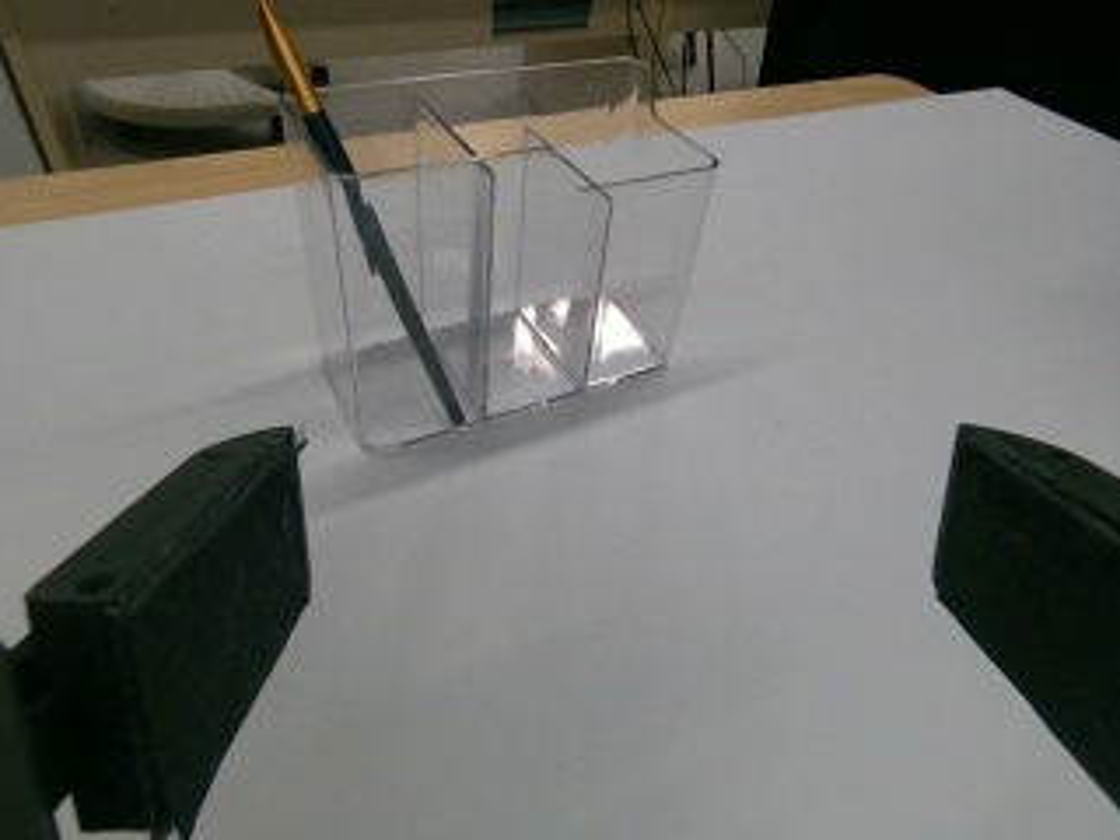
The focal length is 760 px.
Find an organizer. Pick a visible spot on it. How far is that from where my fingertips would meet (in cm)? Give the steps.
Where the fingertips would meet: at (607, 470), depth ≈ 11.4 cm
Organizer: at (533, 190), depth ≈ 21.8 cm
Forward = object depth - fingertip depth = 21.8 - 11.4 = 10.4 cm
Right of the fingertips ≈ -1.2 cm
Down from the fingertips ≈ -7.3 cm
Total distance = √(forward² + right² + down²) = √(10.4² + (-1.2)² + (-7.3)²) = 12.8 cm
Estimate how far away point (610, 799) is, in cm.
18.1
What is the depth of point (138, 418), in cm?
26.2
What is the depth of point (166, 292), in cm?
31.7
